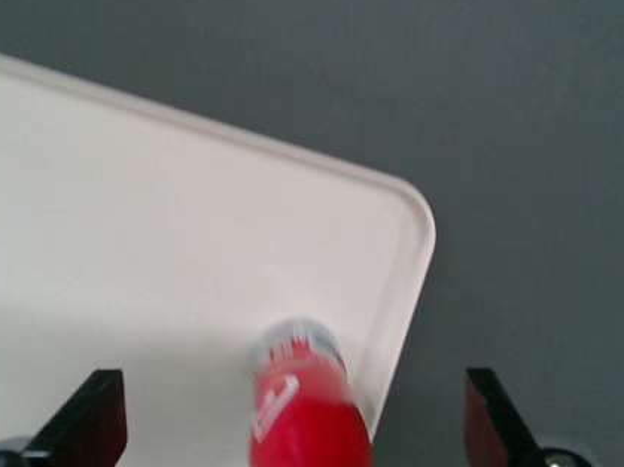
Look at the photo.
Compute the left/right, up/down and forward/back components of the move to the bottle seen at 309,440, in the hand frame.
0.4cm to the right, 5.6cm down, 6.1cm forward

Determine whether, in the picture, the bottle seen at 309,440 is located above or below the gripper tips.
below

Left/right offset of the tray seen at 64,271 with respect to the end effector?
13.4cm to the left

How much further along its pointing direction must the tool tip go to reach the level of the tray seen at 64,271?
15.9cm

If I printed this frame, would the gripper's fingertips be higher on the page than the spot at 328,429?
yes

